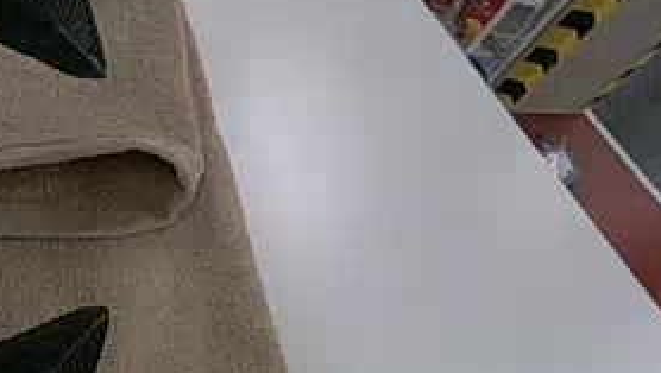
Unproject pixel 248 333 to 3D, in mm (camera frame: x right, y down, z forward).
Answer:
(-39, 71, 245)

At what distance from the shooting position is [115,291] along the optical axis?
0.236 meters

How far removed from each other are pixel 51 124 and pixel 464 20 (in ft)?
5.563

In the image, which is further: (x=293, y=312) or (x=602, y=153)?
(x=602, y=153)

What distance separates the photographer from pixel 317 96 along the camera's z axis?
0.413 m

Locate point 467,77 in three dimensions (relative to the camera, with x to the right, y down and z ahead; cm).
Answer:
(14.7, -11.8, 56.5)

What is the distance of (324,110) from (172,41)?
0.126m

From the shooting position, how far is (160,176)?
0.895ft

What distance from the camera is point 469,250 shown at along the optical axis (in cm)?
38.4

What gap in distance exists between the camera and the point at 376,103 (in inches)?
17.66

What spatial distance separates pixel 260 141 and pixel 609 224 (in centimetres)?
254.4

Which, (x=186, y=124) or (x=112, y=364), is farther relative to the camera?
(x=186, y=124)

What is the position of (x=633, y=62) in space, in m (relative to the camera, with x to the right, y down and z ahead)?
(1.493, -0.611, 2.612)

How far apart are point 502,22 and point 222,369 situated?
1.696 m

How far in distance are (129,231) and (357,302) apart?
0.445ft

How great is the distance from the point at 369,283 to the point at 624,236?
8.386ft

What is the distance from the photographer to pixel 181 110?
30.1cm

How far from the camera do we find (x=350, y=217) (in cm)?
34.7

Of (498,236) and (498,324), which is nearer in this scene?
(498,324)

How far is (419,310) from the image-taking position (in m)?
0.325

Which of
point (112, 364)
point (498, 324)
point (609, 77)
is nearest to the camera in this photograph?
point (112, 364)

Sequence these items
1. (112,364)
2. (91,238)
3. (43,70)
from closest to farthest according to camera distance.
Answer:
(112,364) < (91,238) < (43,70)

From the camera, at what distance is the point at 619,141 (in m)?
3.131
